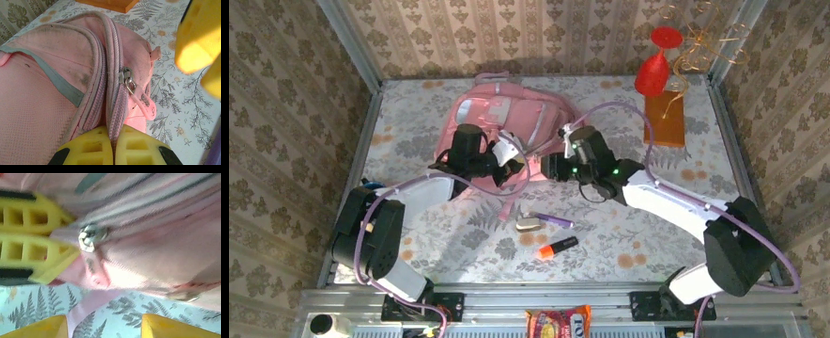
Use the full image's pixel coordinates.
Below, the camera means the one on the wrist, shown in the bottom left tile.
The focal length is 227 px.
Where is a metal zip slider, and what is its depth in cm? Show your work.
Pixel: (87, 237)
Opposite edges: (88, 251), (95, 224)
Size in pixels = sqrt((95 - 88)**2 + (251 - 224)**2) = 28 px
Real size ~ 1.4 cm
Distance = focal length * real size / size in pixels = 227 * 1.4 / 28 = 11.3 cm
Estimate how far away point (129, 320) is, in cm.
23.7
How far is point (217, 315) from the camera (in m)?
0.200
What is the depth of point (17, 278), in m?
0.120
